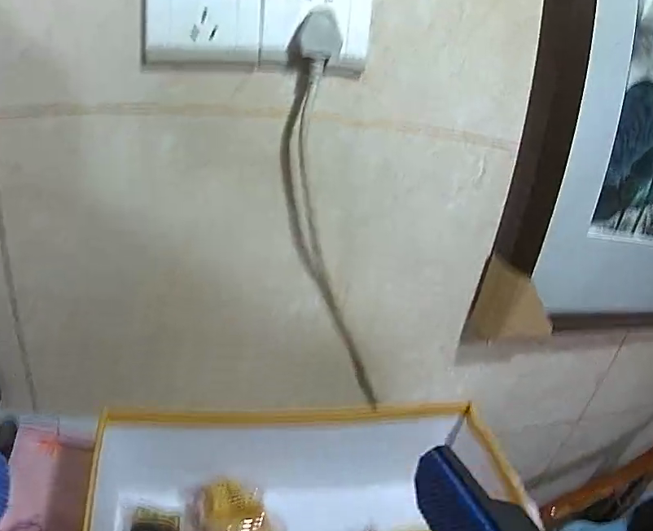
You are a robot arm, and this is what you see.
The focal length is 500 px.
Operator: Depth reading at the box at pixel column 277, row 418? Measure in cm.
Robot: The depth is 38.9 cm.
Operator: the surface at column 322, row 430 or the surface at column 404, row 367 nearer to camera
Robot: The nearer one is the surface at column 322, row 430.
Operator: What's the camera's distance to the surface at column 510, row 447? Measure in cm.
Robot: About 71.8 cm from the camera.
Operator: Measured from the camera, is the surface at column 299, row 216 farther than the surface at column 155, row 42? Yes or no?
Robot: yes
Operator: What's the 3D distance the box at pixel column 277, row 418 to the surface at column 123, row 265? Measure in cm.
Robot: I'd say 18.9 cm.
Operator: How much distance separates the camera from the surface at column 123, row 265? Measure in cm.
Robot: About 41.5 cm from the camera.
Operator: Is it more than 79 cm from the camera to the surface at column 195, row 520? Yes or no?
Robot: no
